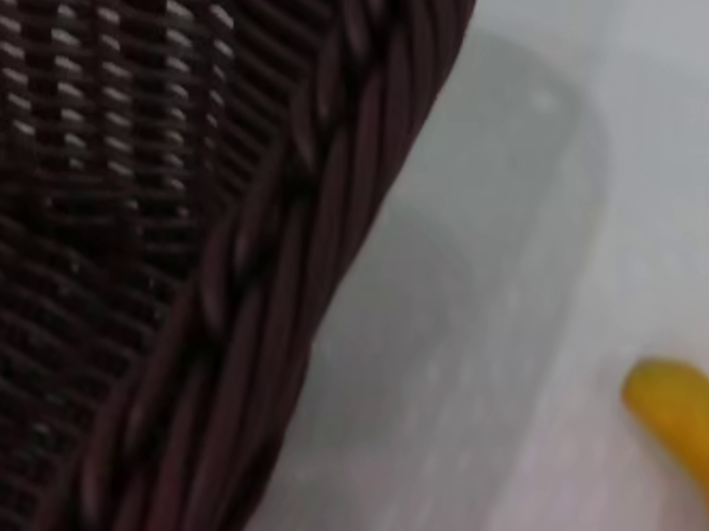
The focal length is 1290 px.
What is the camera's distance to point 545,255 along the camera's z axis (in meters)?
0.320

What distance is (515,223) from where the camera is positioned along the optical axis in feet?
1.068

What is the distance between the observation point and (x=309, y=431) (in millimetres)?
303

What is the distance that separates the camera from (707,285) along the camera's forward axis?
31.0cm

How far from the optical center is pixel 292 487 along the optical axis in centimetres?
29.8

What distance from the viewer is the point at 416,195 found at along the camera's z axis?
333mm
